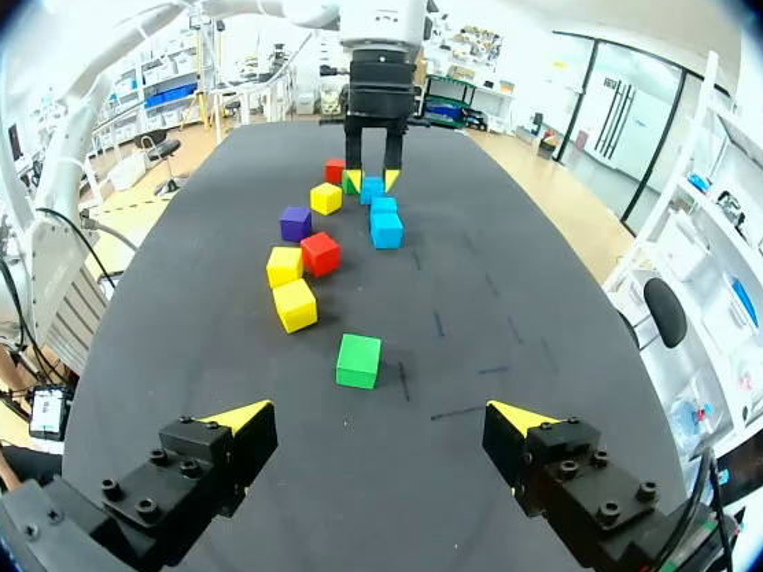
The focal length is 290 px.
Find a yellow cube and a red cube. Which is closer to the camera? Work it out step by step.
Yellow cube: pixel (294, 299), depth: about 23.4 cm
Red cube: pixel (321, 253), depth: about 27.7 cm
Compare the depths: 23.4 < 27.7
Answer: yellow cube
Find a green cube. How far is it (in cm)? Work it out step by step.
Location: (358, 351)
Endpoints: (354, 386), (362, 336)
Size in pixels = sqrt((362 - 354)^2 + (386 - 336)^2) = 51 px
Real size: about 3.9 cm
Depth = focal length * real size / size in pixels = 290 * 3.9 / 51 = 22.2 cm
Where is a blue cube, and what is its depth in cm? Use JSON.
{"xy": [386, 224], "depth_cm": 32.3}
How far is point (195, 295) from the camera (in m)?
0.258
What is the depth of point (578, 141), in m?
3.154
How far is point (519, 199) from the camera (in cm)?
50.1
